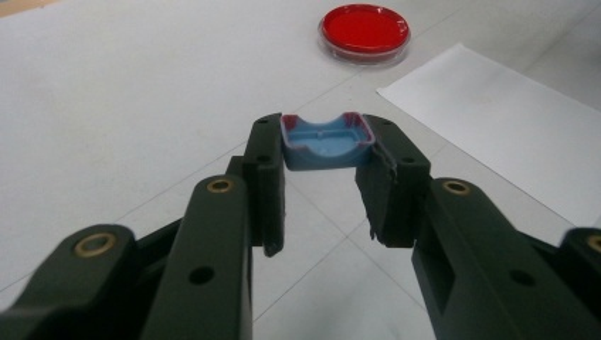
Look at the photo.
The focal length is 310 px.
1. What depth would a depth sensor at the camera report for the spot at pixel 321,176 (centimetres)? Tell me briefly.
Maybe 19.1 cm.
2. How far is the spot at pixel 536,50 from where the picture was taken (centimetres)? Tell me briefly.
The camera is 27.3 cm from the spot at pixel 536,50.
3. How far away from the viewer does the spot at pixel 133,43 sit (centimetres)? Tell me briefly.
About 27.6 cm.
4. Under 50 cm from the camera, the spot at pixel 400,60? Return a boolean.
true
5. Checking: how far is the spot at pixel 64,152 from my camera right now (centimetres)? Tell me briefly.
Approximately 19.9 cm.
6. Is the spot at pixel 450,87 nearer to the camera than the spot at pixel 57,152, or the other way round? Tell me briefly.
The spot at pixel 57,152 sits closer.
